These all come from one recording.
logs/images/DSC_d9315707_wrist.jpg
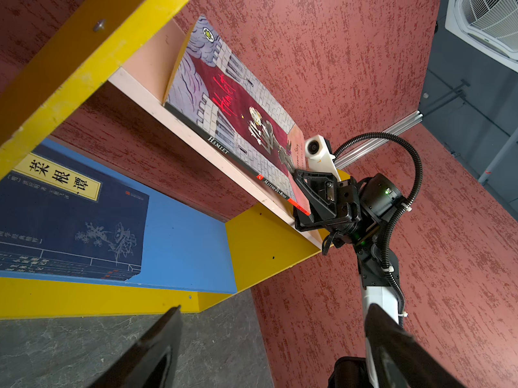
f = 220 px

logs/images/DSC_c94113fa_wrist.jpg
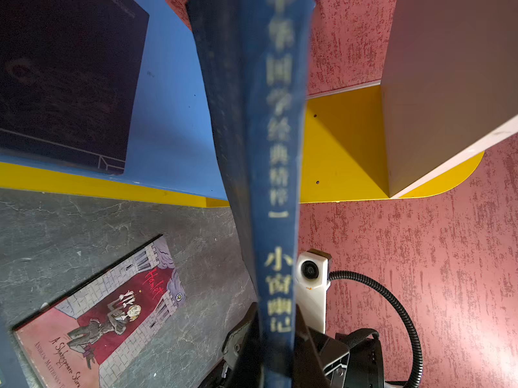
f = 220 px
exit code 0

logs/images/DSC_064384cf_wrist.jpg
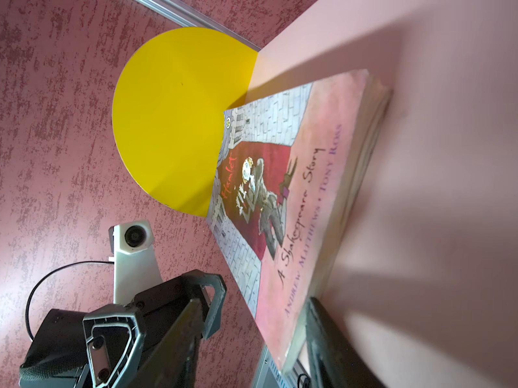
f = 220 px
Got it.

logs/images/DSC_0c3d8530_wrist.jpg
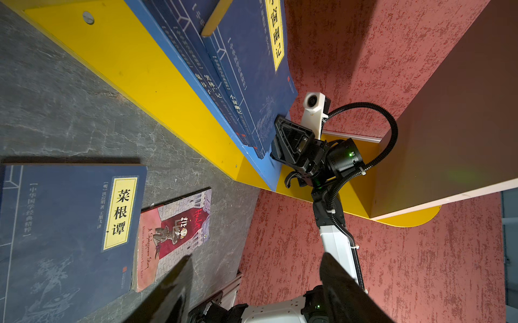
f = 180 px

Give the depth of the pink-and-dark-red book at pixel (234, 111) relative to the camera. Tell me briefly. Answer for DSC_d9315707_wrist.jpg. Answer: I'd estimate 22.4 cm.
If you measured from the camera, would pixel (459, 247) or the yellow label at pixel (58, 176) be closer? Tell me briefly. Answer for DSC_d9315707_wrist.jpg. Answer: The nearer one is the yellow label at pixel (58, 176).
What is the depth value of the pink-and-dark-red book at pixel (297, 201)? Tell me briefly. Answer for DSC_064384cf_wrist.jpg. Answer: The camera is 11.8 cm from the pink-and-dark-red book at pixel (297, 201).
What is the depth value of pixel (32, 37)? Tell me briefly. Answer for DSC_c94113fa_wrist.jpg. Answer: About 13.8 cm from the camera.
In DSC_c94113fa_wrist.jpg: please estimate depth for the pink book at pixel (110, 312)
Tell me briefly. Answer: Estimated at 32.2 cm.
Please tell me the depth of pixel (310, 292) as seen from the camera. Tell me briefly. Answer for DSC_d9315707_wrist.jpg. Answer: I'd estimate 87.4 cm.
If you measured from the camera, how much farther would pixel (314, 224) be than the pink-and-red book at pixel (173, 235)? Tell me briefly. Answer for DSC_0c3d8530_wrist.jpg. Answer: The gap is 48.3 cm.
